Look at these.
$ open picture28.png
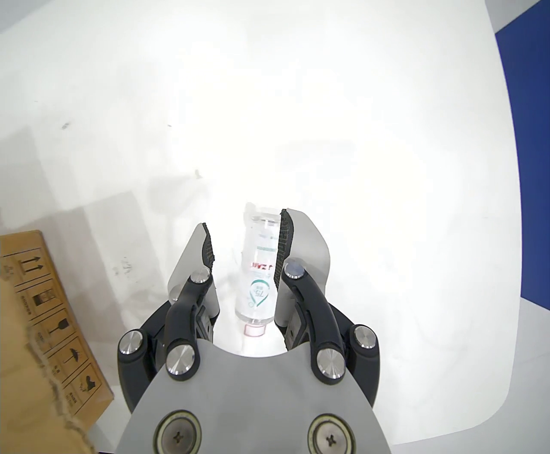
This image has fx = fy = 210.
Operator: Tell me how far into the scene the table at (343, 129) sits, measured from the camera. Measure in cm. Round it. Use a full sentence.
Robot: The camera sees the table at (343, 129) at a depth of 18cm.
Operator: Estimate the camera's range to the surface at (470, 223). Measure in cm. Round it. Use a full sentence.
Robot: The depth of the surface at (470, 223) is 18cm.
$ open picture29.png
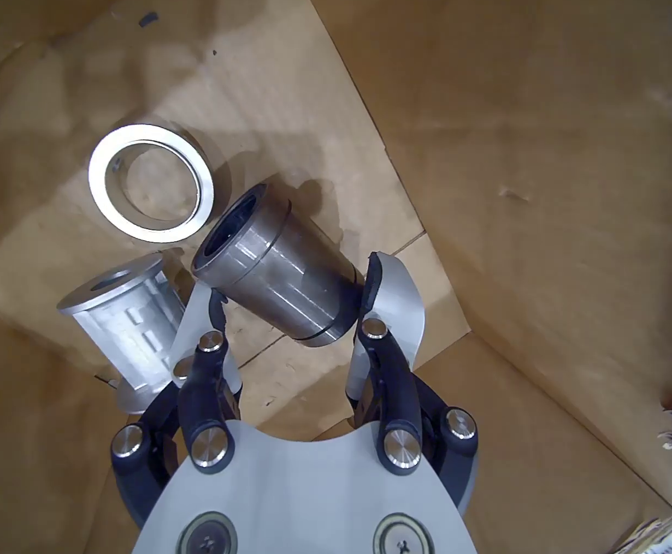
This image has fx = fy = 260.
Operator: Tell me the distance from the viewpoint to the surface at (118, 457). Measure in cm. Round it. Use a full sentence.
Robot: The camera sees the surface at (118, 457) at a depth of 6cm.
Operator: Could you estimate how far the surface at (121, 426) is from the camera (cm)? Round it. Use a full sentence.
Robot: Seen from the camera, the surface at (121, 426) lies at a depth of 15cm.
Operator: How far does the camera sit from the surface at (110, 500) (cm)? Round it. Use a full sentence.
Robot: The distance between the camera and the surface at (110, 500) comes out to 12cm.
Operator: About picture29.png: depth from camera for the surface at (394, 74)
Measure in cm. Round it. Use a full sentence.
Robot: The camera sees the surface at (394, 74) at a depth of 9cm.
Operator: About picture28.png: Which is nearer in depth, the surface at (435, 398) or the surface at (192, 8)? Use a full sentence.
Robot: Of the surface at (435, 398) and the surface at (192, 8), the camera is closer to the surface at (192, 8).
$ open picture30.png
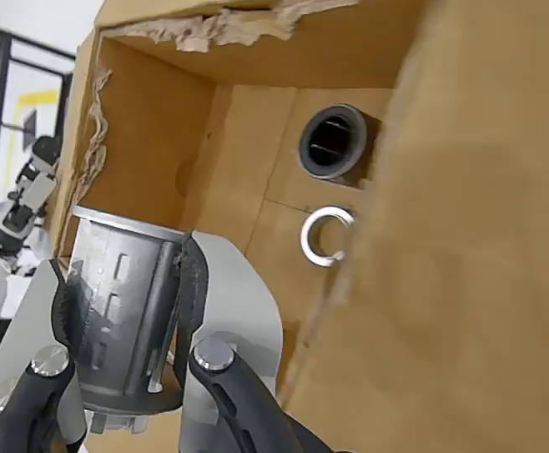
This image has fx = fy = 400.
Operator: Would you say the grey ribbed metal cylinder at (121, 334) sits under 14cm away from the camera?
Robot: yes
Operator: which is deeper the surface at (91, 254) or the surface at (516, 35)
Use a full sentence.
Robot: Of the surface at (91, 254) and the surface at (516, 35), the one farther from the camera is the surface at (516, 35).
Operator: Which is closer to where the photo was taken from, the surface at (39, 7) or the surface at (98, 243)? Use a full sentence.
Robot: Comparing how far the surface at (39, 7) and the surface at (98, 243) are from the camera, the nearer is the surface at (98, 243).
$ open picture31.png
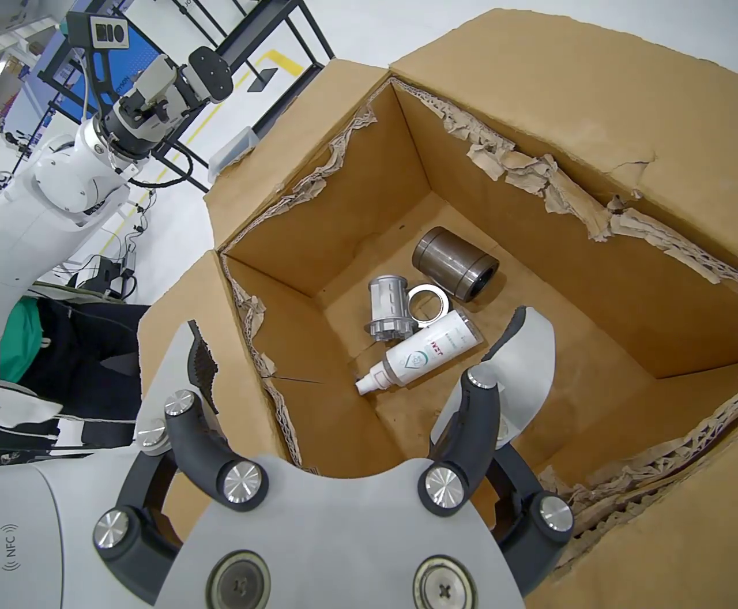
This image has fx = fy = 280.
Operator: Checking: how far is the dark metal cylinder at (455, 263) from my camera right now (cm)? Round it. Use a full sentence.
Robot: In this image, the depth of the dark metal cylinder at (455, 263) is roughly 27cm.
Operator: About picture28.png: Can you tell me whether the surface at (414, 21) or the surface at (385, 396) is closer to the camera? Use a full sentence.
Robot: Between the surface at (414, 21) and the surface at (385, 396), the one that comes first in depth is the surface at (414, 21).
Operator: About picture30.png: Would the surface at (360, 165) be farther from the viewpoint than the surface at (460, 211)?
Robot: yes
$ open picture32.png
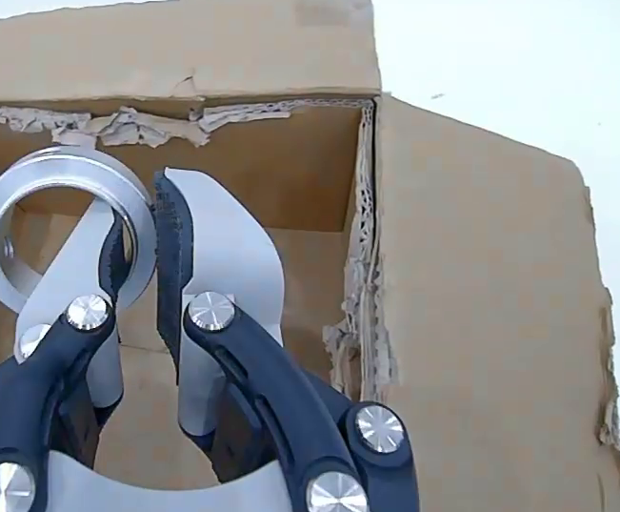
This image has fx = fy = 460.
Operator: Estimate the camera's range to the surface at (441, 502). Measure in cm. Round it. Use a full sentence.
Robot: The distance from the camera to the surface at (441, 502) is 19cm.
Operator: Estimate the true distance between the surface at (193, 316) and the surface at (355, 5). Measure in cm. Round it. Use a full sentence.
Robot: A straight line from the surface at (193, 316) to the surface at (355, 5) would be 27cm long.
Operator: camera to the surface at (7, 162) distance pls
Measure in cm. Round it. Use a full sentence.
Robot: The surface at (7, 162) sits 29cm from the camera.
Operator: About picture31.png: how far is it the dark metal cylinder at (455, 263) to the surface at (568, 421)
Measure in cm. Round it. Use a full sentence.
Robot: As the crow flies, the dark metal cylinder at (455, 263) to the surface at (568, 421) is 17cm.
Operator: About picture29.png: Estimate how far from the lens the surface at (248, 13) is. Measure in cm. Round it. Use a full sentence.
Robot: The camera is separated from the surface at (248, 13) by 9cm.
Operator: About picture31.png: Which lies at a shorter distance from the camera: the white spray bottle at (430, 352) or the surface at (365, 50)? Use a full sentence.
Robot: Weighing the white spray bottle at (430, 352) against the surface at (365, 50) for camera distance, the nearer is the white spray bottle at (430, 352).
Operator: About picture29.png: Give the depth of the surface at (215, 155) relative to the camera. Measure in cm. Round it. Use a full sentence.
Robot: Relative to the camera, the surface at (215, 155) sits at a depth of 11cm.
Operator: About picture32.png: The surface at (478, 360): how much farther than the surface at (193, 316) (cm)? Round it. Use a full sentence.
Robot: Relative to the surface at (193, 316), the surface at (478, 360) is further back by 13cm.
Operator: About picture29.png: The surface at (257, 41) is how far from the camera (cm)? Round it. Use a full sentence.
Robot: Looking through the camera, the surface at (257, 41) is about 10cm away.
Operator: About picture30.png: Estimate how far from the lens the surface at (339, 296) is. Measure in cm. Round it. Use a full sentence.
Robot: The distance between the lens and the surface at (339, 296) is 19cm.
